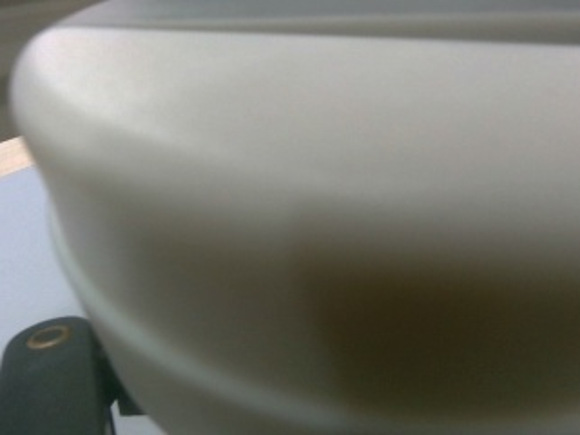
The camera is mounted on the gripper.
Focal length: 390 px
<question>what is distance of the point at (28, 265) to the camera
In millimetres, please.</question>
<answer>182</answer>
<question>what is distance of the point at (31, 283) to the camera
In millimetres, please.</question>
<answer>173</answer>
<question>what is distance of the point at (35, 263) to the camera
In millimetres, please.</question>
<answer>182</answer>
<question>what is distance of the point at (55, 231) to the camera
In millimetres, please.</question>
<answer>192</answer>
<question>what is distance of the point at (446, 357) to the camera
In millimetres, please.</question>
<answer>59</answer>
<question>what is distance of the point at (19, 310) to the camera
In millimetres, please.</question>
<answer>162</answer>
<question>what depth is the point at (2, 347) at
In millimetres, please.</question>
<answer>150</answer>
<question>Length of the straight line joining the point at (2, 347) and the point at (446, 357) (millimetres)?</question>
<answer>159</answer>
